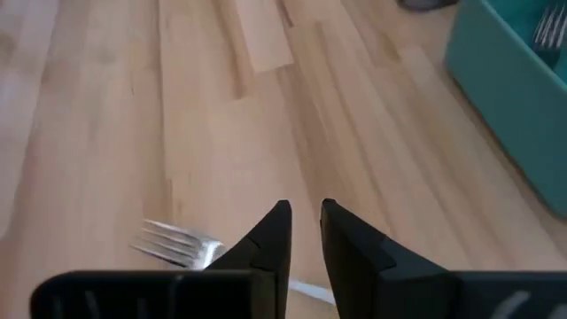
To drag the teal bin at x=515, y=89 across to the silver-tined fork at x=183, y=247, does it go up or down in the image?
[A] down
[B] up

[A]

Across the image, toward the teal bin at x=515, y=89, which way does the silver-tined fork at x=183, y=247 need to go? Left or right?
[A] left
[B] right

[B]

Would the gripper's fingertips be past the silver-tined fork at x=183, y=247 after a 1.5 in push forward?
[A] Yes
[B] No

[B]

